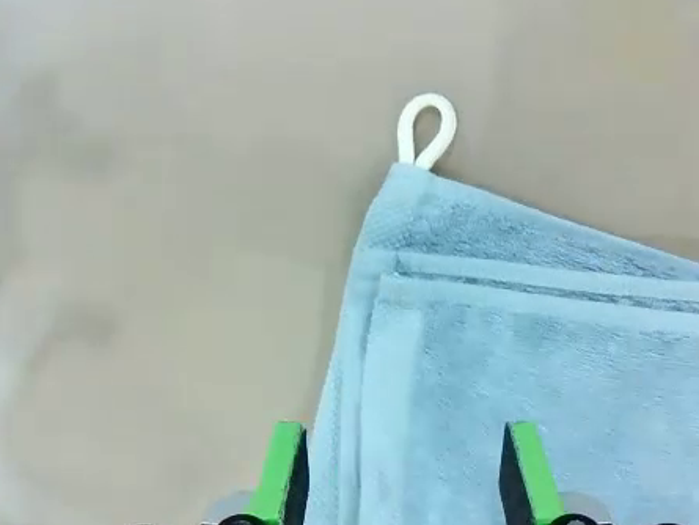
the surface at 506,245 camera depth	21.6 cm
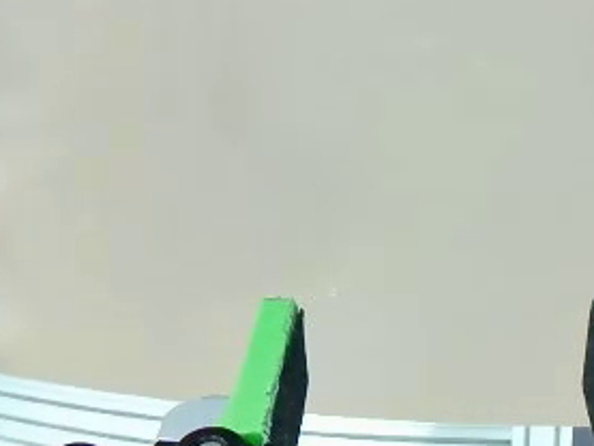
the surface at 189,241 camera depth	64.5 cm
